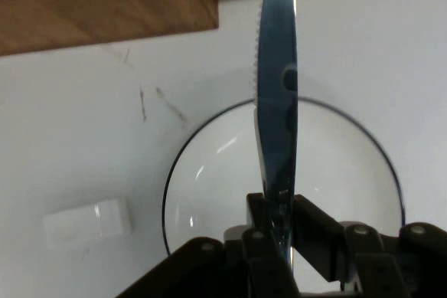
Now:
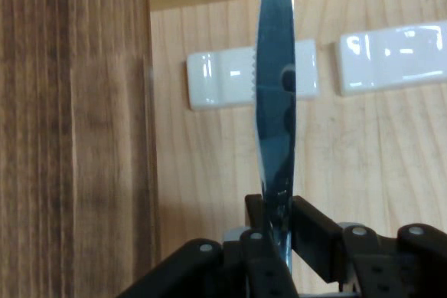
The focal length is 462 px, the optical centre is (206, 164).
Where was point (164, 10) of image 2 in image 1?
out of view
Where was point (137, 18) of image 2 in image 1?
out of view
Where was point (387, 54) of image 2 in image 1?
out of view
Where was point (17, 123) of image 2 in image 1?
out of view
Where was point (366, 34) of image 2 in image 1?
out of view
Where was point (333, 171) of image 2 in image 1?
out of view
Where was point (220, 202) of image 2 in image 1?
out of view
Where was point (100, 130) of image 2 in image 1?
out of view
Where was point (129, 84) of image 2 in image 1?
out of view
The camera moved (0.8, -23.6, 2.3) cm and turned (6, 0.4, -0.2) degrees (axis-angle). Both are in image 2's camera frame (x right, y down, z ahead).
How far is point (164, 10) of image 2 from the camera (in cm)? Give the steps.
Same point in image 1: out of view, so can't triangulate
Depth by eye ≈ 40.2 cm
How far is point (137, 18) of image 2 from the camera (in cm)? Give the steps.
Same point in image 1: out of view, so can't triangulate
Depth by eye ≈ 29.5 cm
